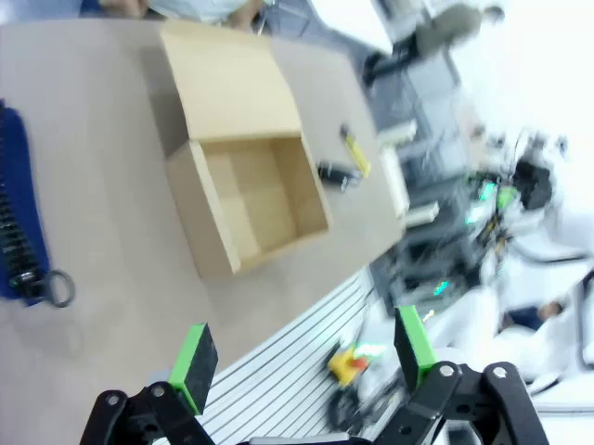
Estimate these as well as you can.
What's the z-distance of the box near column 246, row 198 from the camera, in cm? 58 cm
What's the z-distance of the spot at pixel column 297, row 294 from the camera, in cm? 63 cm
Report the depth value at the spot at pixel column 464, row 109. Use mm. 2322 mm
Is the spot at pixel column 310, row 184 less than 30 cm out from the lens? no
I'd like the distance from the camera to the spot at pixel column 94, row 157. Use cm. 39 cm
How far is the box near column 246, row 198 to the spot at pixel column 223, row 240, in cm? 17 cm
